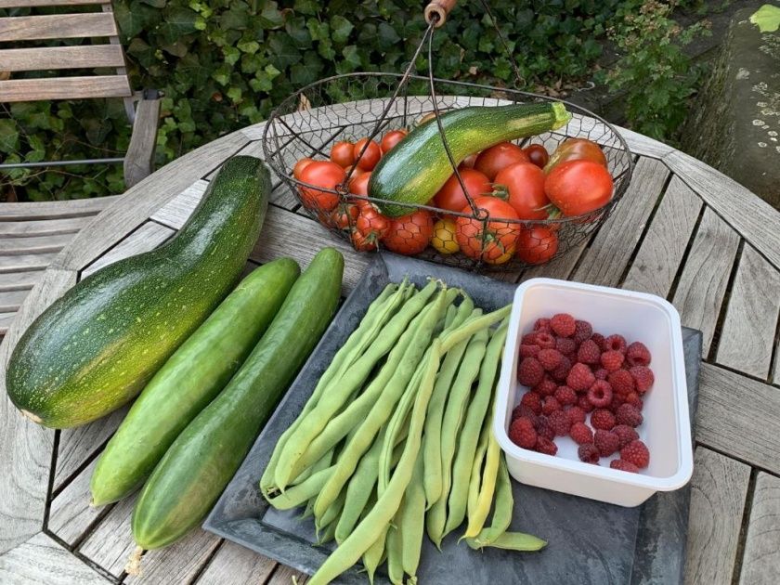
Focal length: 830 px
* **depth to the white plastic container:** 24.2 inches.
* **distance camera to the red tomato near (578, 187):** 27.9 inches.
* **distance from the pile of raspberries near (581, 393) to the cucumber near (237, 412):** 10.2 inches.
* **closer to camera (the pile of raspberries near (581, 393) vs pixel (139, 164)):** The pile of raspberries near (581, 393).
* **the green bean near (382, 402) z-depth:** 24.2 inches.
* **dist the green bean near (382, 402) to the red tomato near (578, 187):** 10.2 inches.
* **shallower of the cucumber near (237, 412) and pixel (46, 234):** The cucumber near (237, 412).
